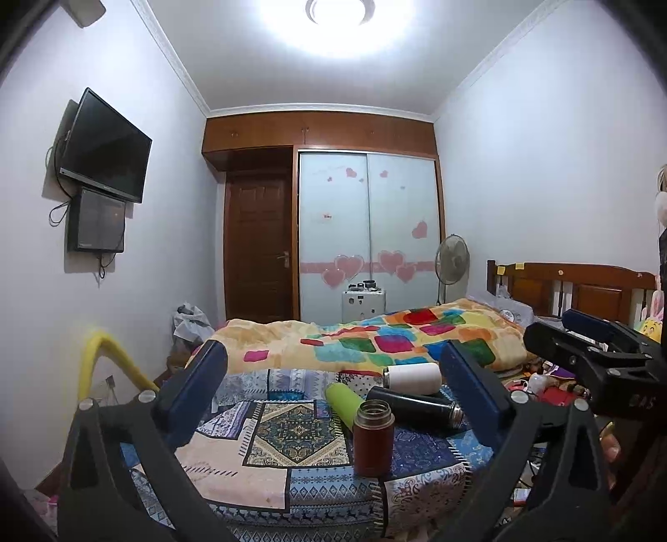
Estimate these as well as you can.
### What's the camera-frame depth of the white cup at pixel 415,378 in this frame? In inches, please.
21.1 inches

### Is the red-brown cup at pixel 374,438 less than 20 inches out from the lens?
yes

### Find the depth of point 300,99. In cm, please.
221.4 centimeters

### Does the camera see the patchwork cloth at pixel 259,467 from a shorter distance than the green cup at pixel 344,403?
yes

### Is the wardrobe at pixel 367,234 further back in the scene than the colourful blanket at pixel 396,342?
yes

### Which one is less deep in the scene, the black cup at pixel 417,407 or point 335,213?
the black cup at pixel 417,407

